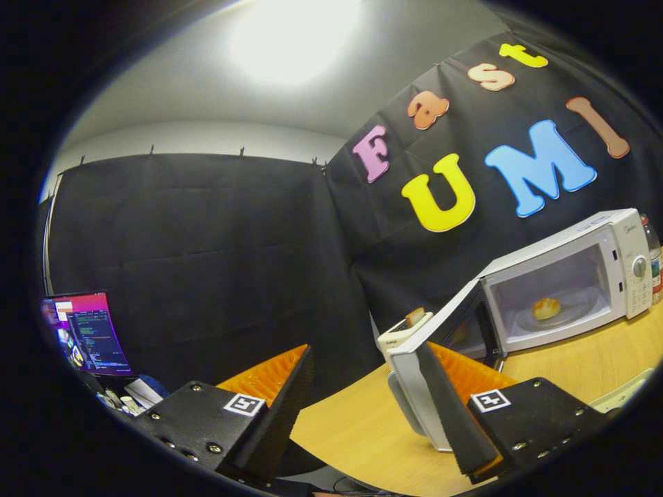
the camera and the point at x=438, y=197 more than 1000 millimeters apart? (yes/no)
no
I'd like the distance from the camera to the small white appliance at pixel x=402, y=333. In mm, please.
496 millimeters
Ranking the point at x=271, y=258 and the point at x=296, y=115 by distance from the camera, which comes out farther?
the point at x=296, y=115
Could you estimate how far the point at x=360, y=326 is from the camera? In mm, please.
1021 millimeters
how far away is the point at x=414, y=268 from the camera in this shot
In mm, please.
924 millimeters
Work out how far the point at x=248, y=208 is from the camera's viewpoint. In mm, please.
1015 millimeters
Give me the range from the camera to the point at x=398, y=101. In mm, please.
918 millimeters
